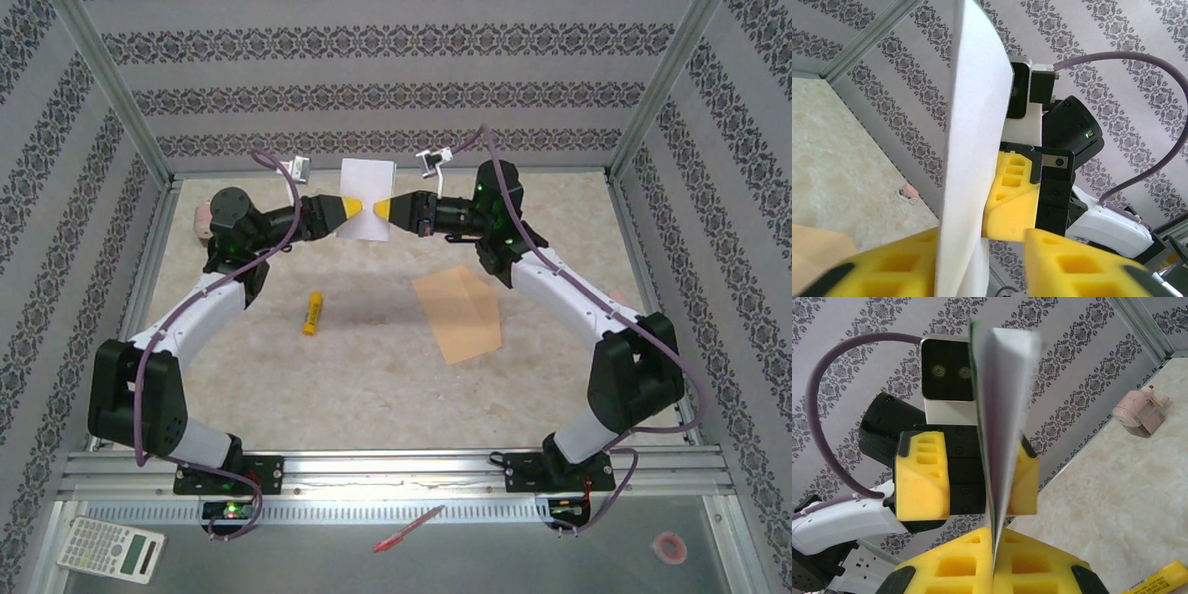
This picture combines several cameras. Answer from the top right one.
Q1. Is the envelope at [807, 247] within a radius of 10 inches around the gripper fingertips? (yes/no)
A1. No

